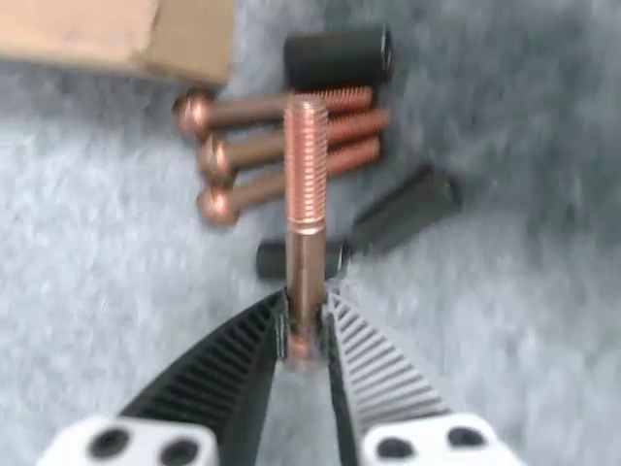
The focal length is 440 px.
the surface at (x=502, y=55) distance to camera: 139mm
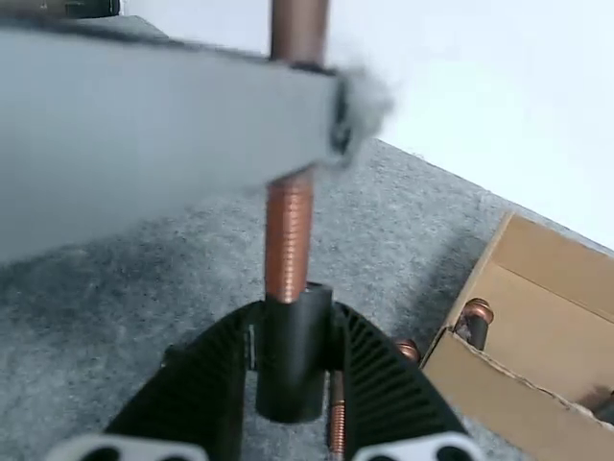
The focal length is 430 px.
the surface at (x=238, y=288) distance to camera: 282mm
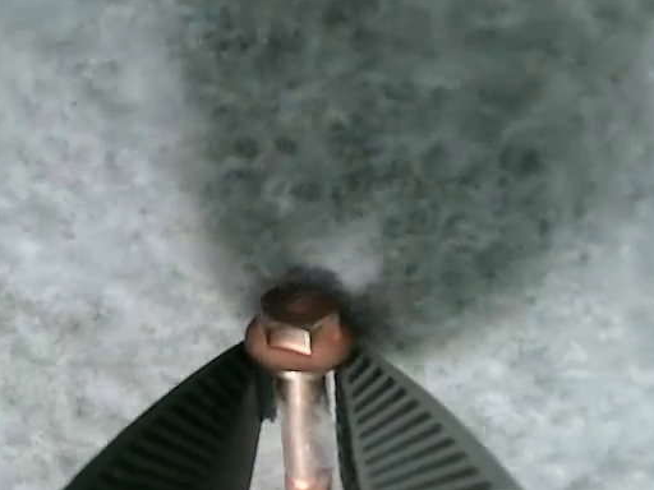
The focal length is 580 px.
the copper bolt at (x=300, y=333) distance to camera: 108mm
